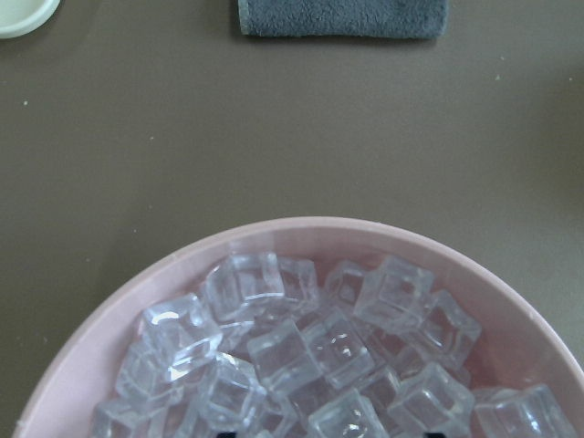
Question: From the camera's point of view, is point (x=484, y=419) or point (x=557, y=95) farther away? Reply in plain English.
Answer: Point (x=557, y=95) is farther.

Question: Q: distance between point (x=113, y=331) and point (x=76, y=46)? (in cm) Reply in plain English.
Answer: That's roughly 18.3 centimeters.

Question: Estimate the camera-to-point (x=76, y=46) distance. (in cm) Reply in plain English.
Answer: Somewhere near 24.8 centimeters.

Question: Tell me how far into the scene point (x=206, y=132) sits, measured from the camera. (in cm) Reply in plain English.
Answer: Somewhere near 24.5 centimeters.

